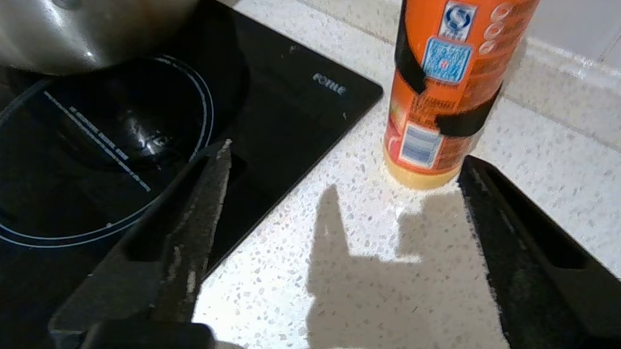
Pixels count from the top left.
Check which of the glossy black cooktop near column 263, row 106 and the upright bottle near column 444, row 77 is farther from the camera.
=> When the glossy black cooktop near column 263, row 106 and the upright bottle near column 444, row 77 are compared by camera distance, the farther is the glossy black cooktop.
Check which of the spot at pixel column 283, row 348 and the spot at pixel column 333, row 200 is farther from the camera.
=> When the spot at pixel column 283, row 348 and the spot at pixel column 333, row 200 are compared by camera distance, the farther is the spot at pixel column 333, row 200.
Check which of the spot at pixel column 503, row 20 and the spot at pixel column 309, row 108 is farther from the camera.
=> When the spot at pixel column 503, row 20 and the spot at pixel column 309, row 108 are compared by camera distance, the farther is the spot at pixel column 309, row 108.
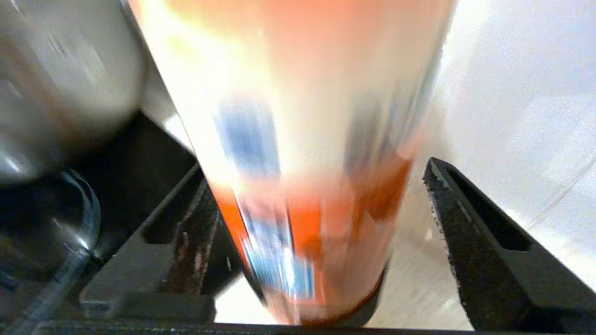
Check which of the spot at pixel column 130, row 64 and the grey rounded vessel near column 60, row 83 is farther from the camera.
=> When the spot at pixel column 130, row 64 and the grey rounded vessel near column 60, row 83 are compared by camera distance, the farther is the spot at pixel column 130, row 64.
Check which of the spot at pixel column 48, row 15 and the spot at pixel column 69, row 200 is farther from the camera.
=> When the spot at pixel column 48, row 15 and the spot at pixel column 69, row 200 are compared by camera distance, the farther is the spot at pixel column 69, row 200.
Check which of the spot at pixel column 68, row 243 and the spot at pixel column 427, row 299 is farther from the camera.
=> When the spot at pixel column 68, row 243 and the spot at pixel column 427, row 299 are compared by camera distance, the farther is the spot at pixel column 68, row 243.
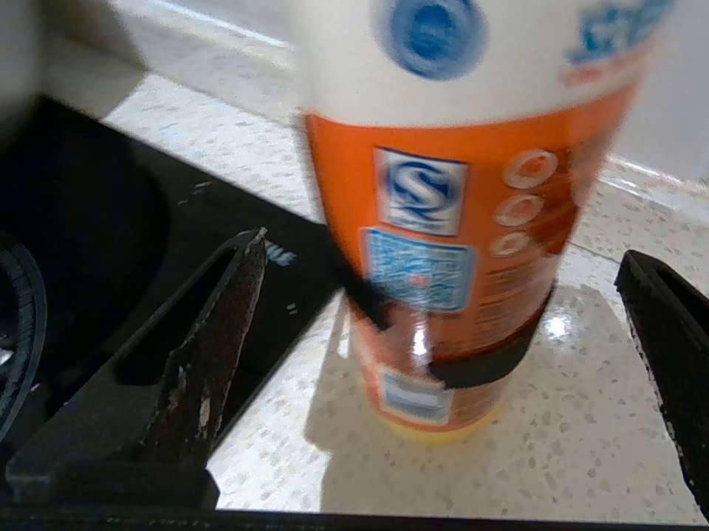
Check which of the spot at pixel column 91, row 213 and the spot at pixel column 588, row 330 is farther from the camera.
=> When the spot at pixel column 91, row 213 and the spot at pixel column 588, row 330 are compared by camera distance, the farther is the spot at pixel column 91, row 213.
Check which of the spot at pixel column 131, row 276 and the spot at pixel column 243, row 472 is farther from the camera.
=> When the spot at pixel column 131, row 276 and the spot at pixel column 243, row 472 are compared by camera distance, the farther is the spot at pixel column 131, row 276.
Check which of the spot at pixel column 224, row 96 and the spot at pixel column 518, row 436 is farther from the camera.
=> When the spot at pixel column 224, row 96 and the spot at pixel column 518, row 436 are compared by camera distance, the farther is the spot at pixel column 224, row 96.
